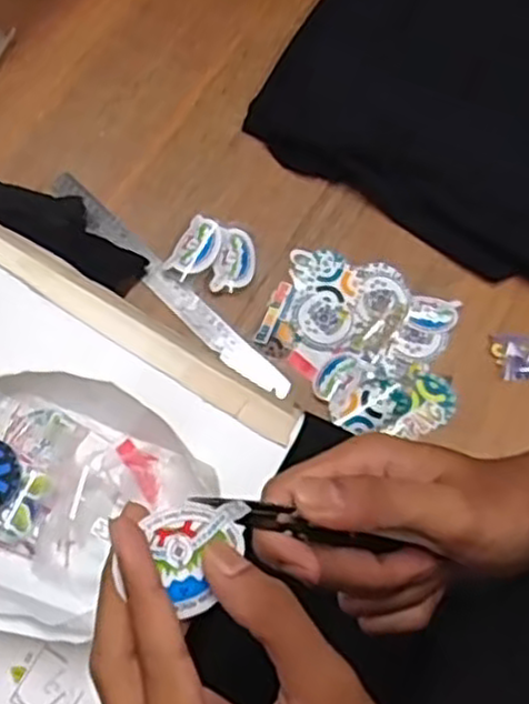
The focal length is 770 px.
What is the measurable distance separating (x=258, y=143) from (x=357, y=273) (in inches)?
7.06

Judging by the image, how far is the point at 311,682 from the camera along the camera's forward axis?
0.921ft

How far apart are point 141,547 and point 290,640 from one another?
0.201 ft

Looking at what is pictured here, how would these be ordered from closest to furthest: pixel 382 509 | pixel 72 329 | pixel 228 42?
1. pixel 382 509
2. pixel 72 329
3. pixel 228 42

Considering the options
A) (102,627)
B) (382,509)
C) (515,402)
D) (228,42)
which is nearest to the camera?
(102,627)

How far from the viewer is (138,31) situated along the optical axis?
831 millimetres

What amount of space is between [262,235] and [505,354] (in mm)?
261

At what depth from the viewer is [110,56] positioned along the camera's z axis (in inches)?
32.20

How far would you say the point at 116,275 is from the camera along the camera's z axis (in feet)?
2.447

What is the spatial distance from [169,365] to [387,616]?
0.263 m

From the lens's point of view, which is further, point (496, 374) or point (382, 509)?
point (496, 374)

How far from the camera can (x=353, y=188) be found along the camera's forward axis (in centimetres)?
79.5

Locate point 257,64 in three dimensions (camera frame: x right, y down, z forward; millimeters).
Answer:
(-7, -327, 841)

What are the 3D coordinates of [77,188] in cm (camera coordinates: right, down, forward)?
(-19.4, -16.9, 76.5)

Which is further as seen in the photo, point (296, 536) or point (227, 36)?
point (227, 36)

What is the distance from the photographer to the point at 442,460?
0.341 meters

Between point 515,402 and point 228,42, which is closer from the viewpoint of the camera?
point 515,402

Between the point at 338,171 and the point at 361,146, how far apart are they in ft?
0.121

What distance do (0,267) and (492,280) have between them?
0.478 metres

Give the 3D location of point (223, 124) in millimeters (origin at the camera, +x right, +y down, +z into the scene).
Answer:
(-44, -249, 815)

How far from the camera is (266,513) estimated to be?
0.311 meters

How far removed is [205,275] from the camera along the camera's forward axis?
2.448 feet

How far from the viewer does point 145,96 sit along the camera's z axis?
81.2 centimetres
